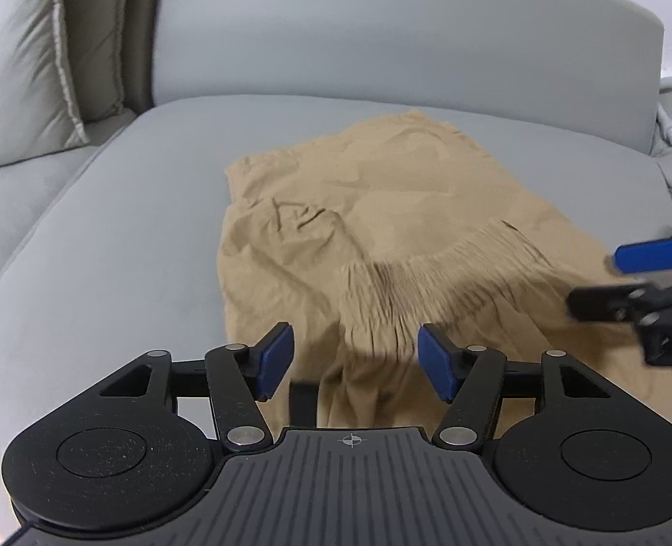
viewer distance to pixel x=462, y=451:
62 mm
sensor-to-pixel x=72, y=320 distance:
234 mm
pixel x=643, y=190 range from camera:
341 mm
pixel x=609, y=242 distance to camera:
281 mm
